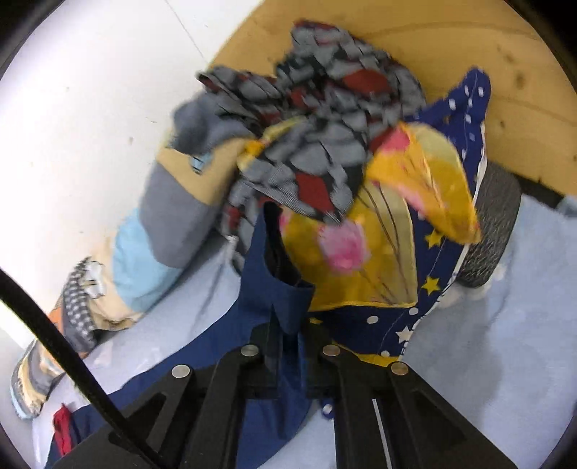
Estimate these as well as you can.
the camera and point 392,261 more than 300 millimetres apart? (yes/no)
no
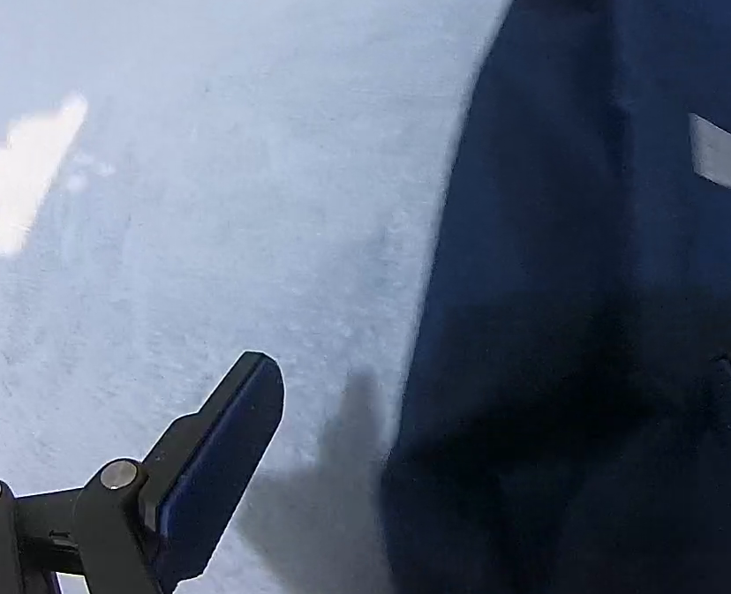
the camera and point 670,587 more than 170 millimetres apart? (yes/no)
no
